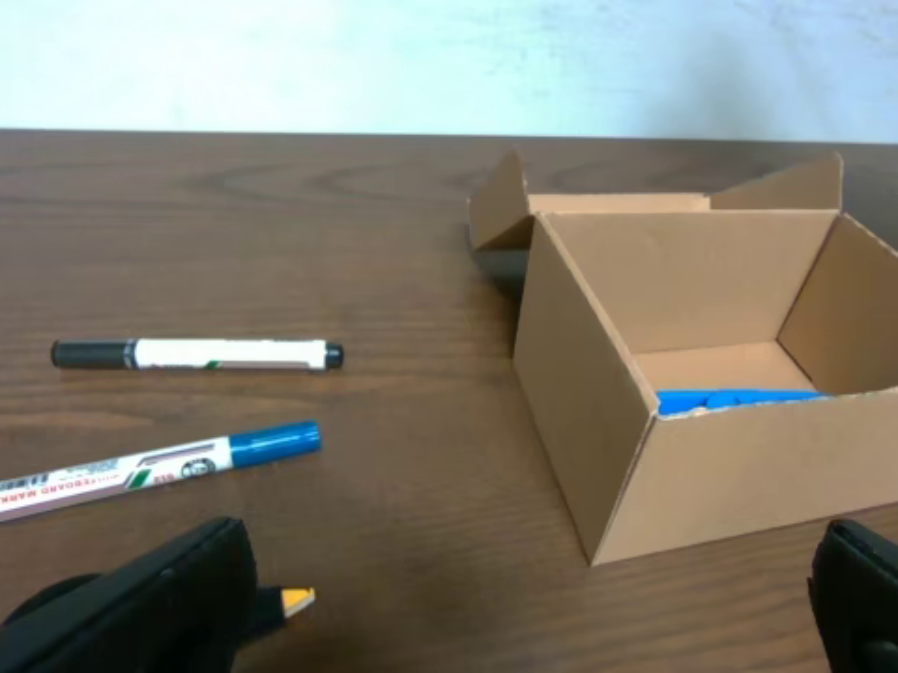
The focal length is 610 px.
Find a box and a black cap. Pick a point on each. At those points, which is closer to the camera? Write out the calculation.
Box: at (734, 288), depth ≈ 37.1 cm
Black cap: at (72, 354), depth ≈ 30.2 cm
Depths: 30.2 < 37.1
Answer: black cap
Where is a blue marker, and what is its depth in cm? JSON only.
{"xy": [2, 501], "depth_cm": 23.6}
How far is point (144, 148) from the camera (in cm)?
50.0
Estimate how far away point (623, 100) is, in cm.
64.8
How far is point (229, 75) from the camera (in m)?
0.52
